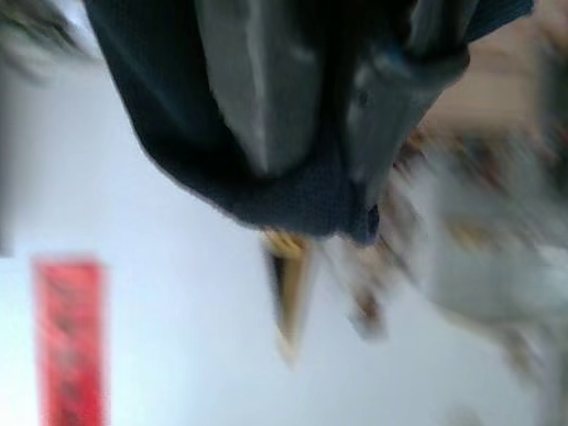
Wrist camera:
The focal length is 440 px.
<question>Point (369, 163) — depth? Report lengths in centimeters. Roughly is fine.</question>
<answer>7 cm</answer>
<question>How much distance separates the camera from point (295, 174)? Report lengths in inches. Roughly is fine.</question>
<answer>3 in</answer>
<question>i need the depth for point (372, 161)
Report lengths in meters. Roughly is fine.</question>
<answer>0.07 m</answer>
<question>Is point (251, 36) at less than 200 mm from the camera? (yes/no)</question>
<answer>yes</answer>
